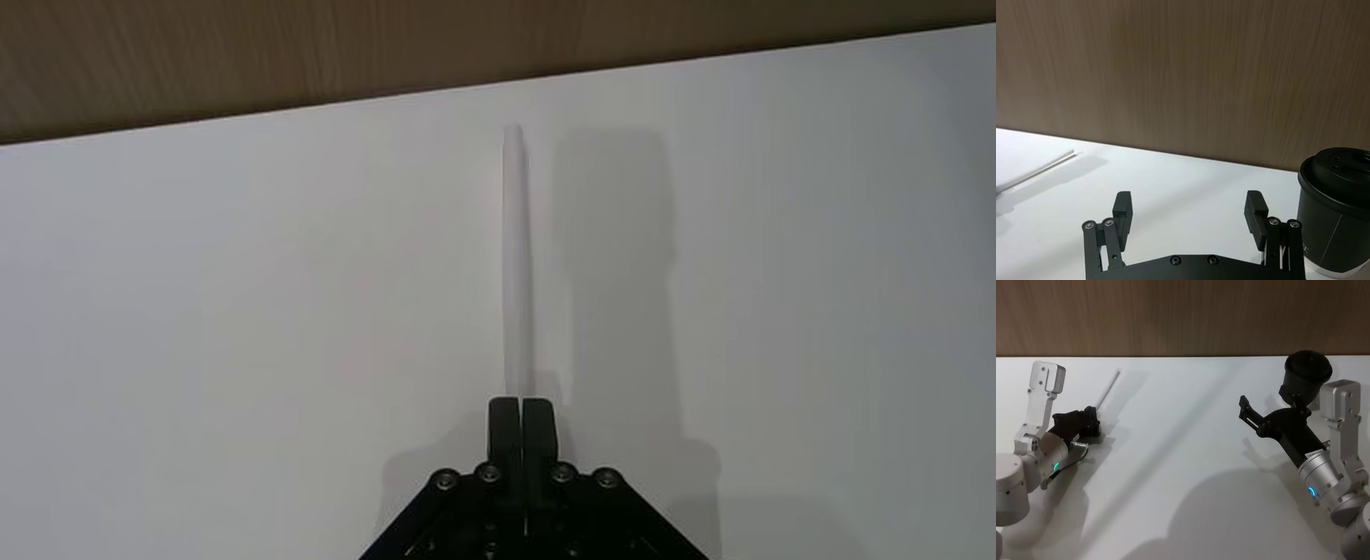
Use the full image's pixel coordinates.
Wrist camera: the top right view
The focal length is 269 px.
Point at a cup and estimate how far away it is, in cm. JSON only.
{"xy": [1344, 205], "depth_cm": 20.1}
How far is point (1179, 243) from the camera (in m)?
0.307
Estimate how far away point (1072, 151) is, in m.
0.486
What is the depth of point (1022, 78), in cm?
49.7
